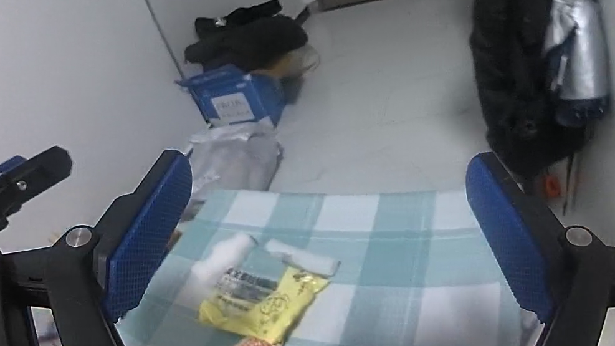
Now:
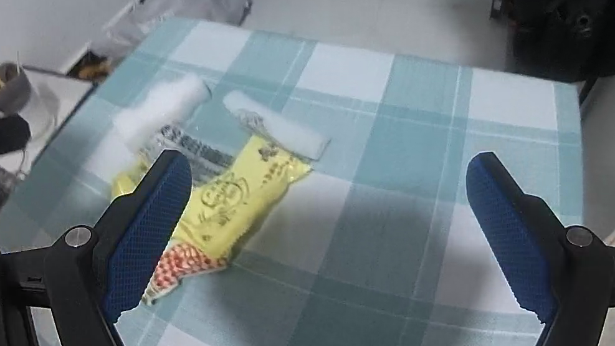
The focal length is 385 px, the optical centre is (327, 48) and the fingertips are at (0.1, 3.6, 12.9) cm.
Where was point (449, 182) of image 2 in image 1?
[420, 275]
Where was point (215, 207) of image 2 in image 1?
[270, 314]
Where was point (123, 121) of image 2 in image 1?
[198, 269]
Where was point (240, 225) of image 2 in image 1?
[286, 321]
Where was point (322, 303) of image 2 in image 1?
out of view
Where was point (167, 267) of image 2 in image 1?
out of view
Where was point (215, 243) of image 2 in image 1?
[271, 333]
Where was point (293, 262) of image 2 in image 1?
[322, 338]
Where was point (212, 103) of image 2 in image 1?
[259, 249]
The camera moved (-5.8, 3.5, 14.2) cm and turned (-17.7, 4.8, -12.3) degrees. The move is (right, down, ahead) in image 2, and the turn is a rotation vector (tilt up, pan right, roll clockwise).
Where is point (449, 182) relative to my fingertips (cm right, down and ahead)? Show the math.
Match in image 1: (420, 275)
Lens distortion: large, but it has little effect on this depth
Without the rotation = (420, 275) rotated by (17.7, -4.8, 12.3) degrees = (346, 144)
Shift in x = 346 - 449 = -103 px
Pixels from centre = 346 - 327 = 19 px
Depth = (focal length * move right - pixels from centre * move ahead) / shift = (385 * (-5.8) - 19 * 14.2) / (-103) = (-2233 - 269.8) / (-103) = -2502.8 / (-103) = 24.3 cm
Right of the camera: about 8.4 cm
Down from the camera: about 9.2 cm
From the fingertips = (right, down, depth) - fingertips = (8.4, 9.2, 24.3) - (0.1, 3.6, 12.9) = (8.3, 5.6, 11.4) cm
Between the fingers? no
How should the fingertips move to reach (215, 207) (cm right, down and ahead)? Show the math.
Match in image 1: (270, 314)
Lens distortion: too large to triangulate
Depth by eye: about 23.0 cm
Right of the camera: about -7.4 cm
Down from the camera: about 10.4 cm
From the fingertips = (right, down, depth) - fingertips = (-7.4, 10.4, 23.0) - (0.1, 3.6, 12.9) = (-7.5, 6.8, 10.1) cm
Between the fingers? no
